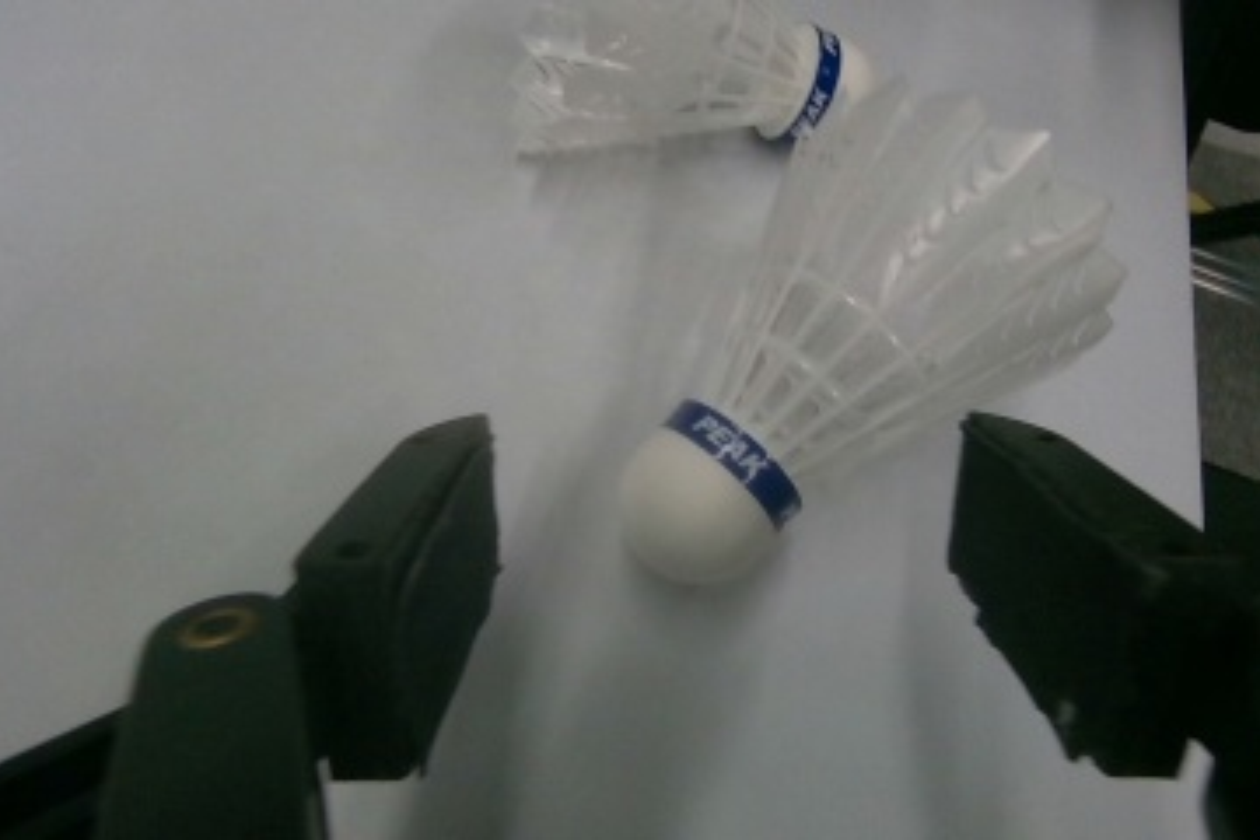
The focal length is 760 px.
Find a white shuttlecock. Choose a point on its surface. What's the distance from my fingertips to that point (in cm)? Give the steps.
Where the fingertips would meet: pixel (716, 470), depth ≈ 11.4 cm
White shuttlecock: pixel (932, 288), depth ≈ 11.4 cm
Forward = object depth − fingertip depth = 11.4 − 11.4 = 0.0 cm
Right of the fingertips ≈ 3.3 cm
Down from the fingertips ≈ -2.7 cm
Total distance = √(forward² + right² + down²) = √(0.0² + 3.3² + (-2.7)²) = 4.3 cm
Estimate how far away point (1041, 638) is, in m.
0.081
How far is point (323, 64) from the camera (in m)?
0.175
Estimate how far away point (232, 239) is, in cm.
14.8
